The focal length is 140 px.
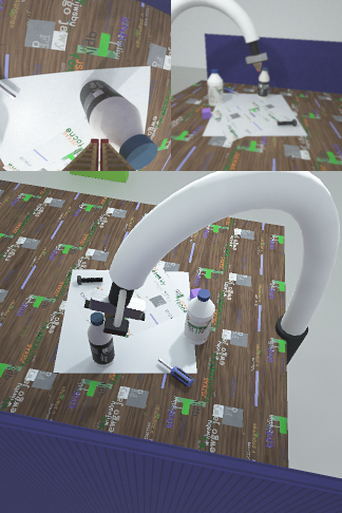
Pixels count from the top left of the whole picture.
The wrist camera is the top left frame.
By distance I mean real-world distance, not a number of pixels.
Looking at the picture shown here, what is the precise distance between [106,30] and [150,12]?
0.361 feet

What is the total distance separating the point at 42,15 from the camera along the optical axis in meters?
0.203

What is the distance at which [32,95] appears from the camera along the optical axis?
23.5cm

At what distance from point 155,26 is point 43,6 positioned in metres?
0.222

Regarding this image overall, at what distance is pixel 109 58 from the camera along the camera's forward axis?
0.241 metres

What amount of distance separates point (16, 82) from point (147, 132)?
1.033 feet

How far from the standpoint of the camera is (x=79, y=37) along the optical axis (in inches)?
8.78

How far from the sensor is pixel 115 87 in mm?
257

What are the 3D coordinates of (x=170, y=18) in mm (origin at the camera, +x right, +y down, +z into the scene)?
(187, -153, 238)

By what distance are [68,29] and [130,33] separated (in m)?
0.116

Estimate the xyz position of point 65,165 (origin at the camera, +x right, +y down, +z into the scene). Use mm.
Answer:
(-52, 192, 287)

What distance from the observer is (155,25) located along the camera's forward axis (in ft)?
0.780

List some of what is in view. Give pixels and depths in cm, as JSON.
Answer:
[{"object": "bottle", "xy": [117, 122], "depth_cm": 11.5}]

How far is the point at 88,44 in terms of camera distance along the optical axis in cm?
22.9

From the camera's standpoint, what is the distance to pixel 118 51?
0.788ft
